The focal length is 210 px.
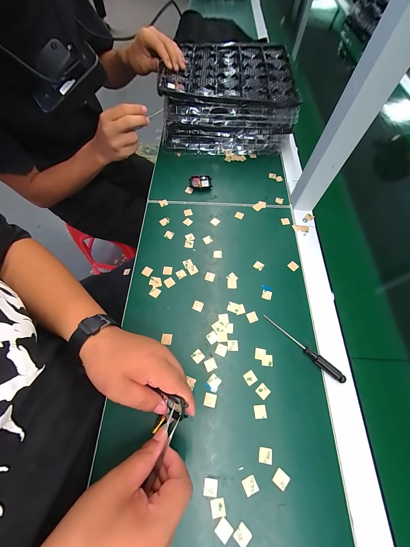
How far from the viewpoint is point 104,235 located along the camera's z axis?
751mm

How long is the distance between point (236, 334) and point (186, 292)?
0.344 feet

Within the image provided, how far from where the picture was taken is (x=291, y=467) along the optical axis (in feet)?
0.83

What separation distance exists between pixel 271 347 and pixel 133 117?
1.588 ft

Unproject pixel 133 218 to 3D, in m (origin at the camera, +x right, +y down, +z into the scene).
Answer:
(-0.228, -0.178, 0.677)

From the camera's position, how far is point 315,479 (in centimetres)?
24.8

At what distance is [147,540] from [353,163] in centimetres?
136.5

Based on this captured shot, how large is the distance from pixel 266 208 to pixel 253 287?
0.19 m

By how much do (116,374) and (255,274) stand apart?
25.7 centimetres

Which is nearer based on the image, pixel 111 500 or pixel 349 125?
pixel 111 500

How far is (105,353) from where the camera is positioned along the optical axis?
235 mm

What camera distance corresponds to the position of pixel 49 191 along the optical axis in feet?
1.78

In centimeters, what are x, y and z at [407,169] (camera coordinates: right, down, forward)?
(99.8, -50.9, 104.1)

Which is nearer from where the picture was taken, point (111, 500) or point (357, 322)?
point (111, 500)

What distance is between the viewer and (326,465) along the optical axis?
25.3 cm

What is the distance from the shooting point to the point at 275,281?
1.195ft

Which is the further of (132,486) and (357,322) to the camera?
(357,322)

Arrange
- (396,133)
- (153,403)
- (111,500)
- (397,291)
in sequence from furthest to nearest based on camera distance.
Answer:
1. (396,133)
2. (397,291)
3. (153,403)
4. (111,500)

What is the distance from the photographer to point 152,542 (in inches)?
6.39

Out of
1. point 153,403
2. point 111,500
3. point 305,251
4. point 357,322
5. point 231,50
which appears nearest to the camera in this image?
point 111,500

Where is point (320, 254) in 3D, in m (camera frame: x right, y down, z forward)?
(0.218, -0.036, 0.398)

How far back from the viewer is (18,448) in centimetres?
19.4

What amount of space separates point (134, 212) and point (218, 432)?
61.8 cm
